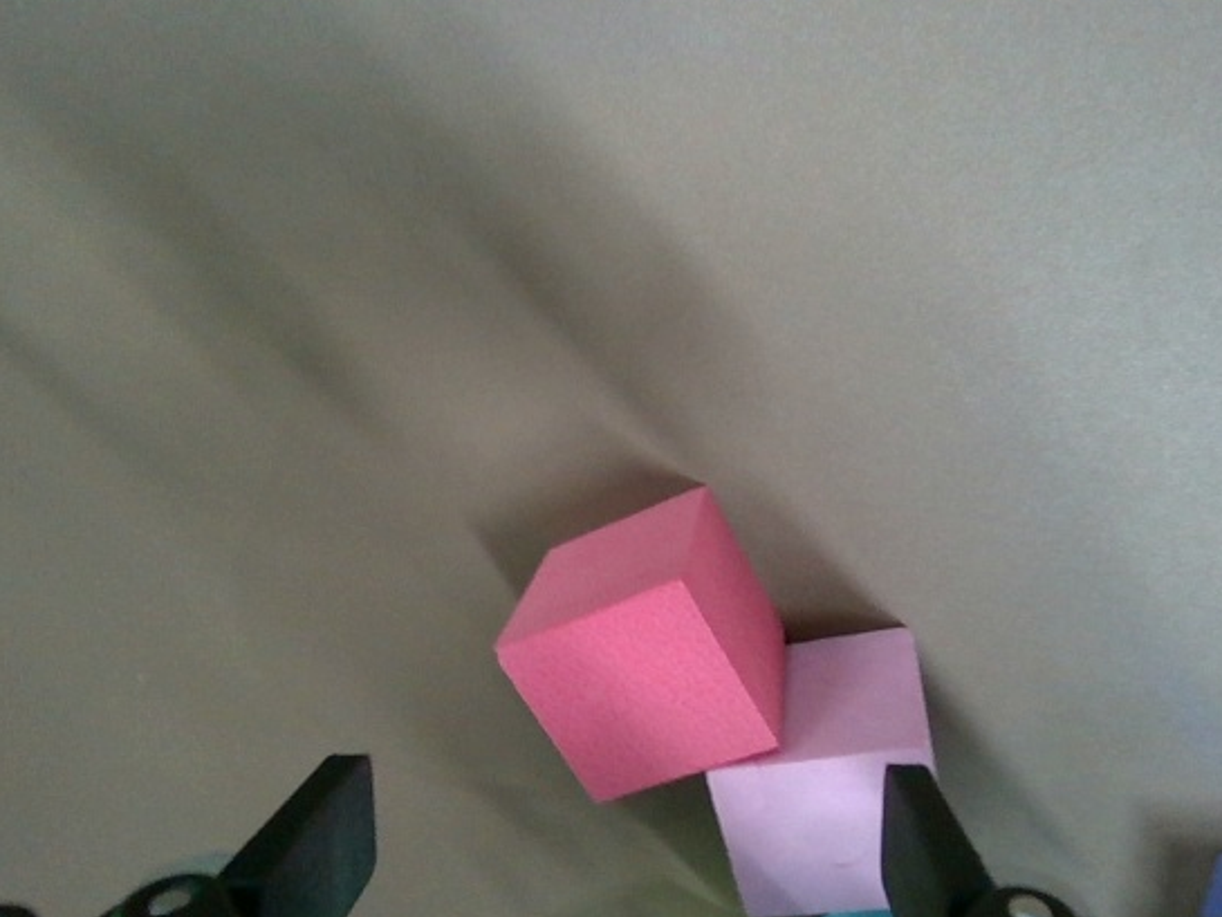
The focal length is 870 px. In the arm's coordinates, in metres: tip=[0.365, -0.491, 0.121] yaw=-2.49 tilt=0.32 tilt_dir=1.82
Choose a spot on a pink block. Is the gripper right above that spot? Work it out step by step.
Pink block: at (640, 646)
Going straight down, the gripper lands at: (679, 612)
Error right in the picture ≈ -0.010 m
Error up in the picture ≈ -0.012 m
Picture right, in the arm's axes = (cos(yaw), sin(yaw)) = (cos(-2.49), sin(-2.49)) = (-0.795, -0.606)
Picture up, in the arm's axes = (-sin(yaw), cos(yaw)) = (0.606, -0.795)
Move = error right × picture right + error up × picture up = -0.010 × (-0.795, -0.606) + (-0.012) × (0.606, -0.795) = (0.001, 0.016) m
Goal = tip + move = (0.365, -0.491) + (0.001, 0.016) = (0.366, -0.475) m
Distance to move = √(0.001² + 0.016²) = 0.016 m
Lined up (within 0.02 m)? 0.016 < 0.02, so yes
